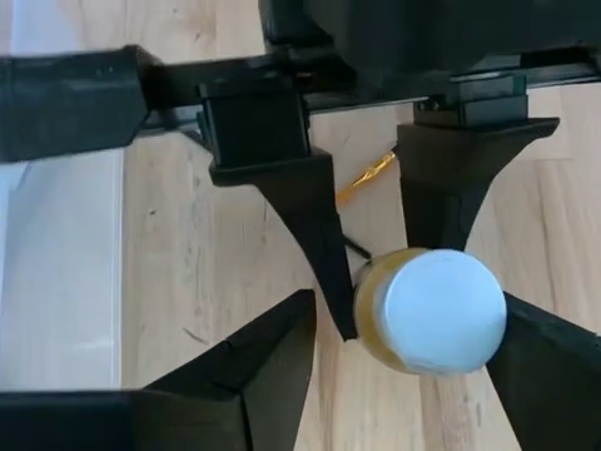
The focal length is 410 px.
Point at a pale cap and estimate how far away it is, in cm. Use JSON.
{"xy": [435, 308], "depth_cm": 8.7}
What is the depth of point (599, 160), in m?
0.220
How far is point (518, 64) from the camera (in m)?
0.122
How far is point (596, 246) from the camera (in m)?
0.211
